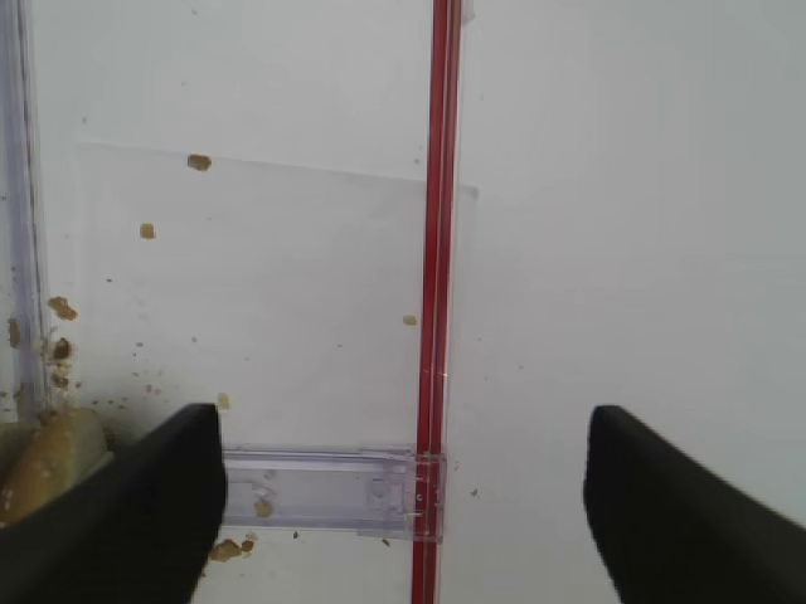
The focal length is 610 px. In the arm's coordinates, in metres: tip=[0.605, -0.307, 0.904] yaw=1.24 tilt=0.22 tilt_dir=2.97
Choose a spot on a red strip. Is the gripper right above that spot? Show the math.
Red strip: at (441, 69)
Where the gripper would land: (415, 311)
Gap right in the picture ~ 0.010 m
Gap up in the picture ~ 0.095 m
Picture right, in the arm's axes = (cos(yaw), sin(yaw)) = (cos(1.24), sin(1.24)) = (0.325, 0.946)
Picture up, in the arm's axes = (-sin(yaw), cos(yaw)) = (-0.946, 0.325)
Move = gap right * picture right + gap up * picture up = 0.010 * (0.325, 0.946) + 0.095 * (-0.946, 0.325) = (-0.087, 0.040) m
Target = tip + move = (0.605, -0.307) + (-0.087, 0.040) = (0.518, -0.267) m
Length of the move = sqrt((-0.087)**2 + 0.040**2) = 0.096 m
Lined up (within 0.02 m)? 0.096 >= 0.02, so no
